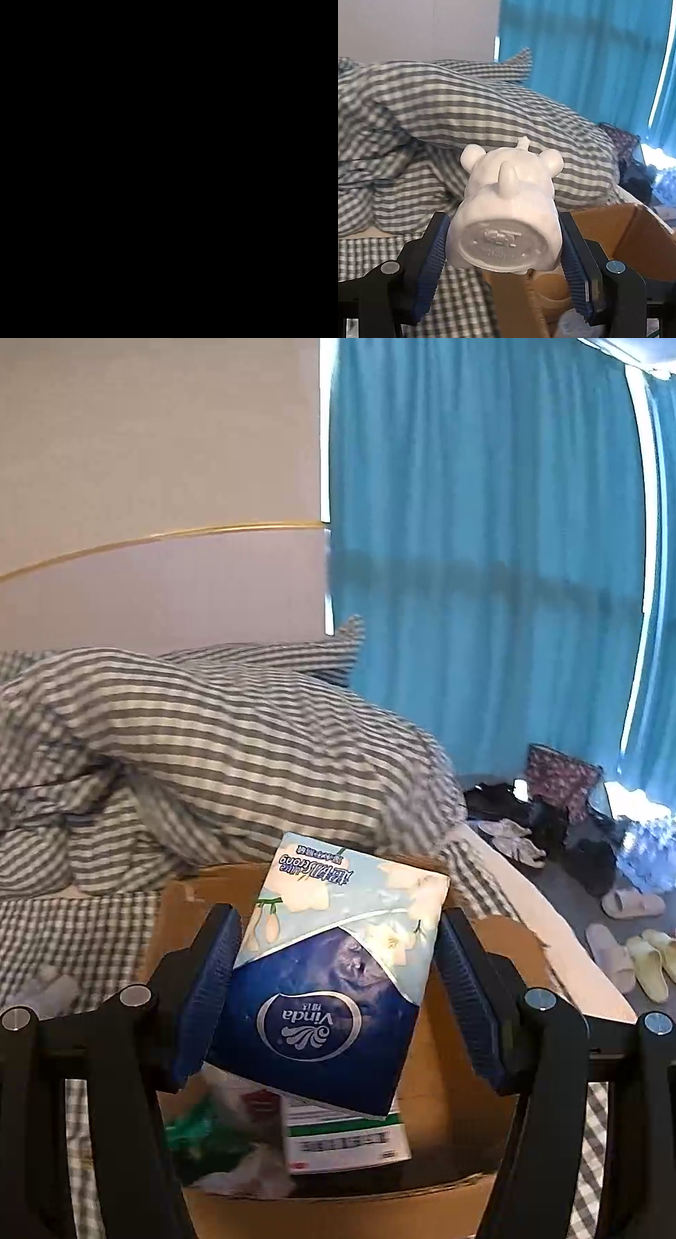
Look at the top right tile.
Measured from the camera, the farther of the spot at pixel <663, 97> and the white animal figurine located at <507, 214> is the spot at pixel <663, 97>.
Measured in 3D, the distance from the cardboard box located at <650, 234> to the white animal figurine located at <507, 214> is 0.408 meters.
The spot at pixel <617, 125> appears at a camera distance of 2.061 meters.
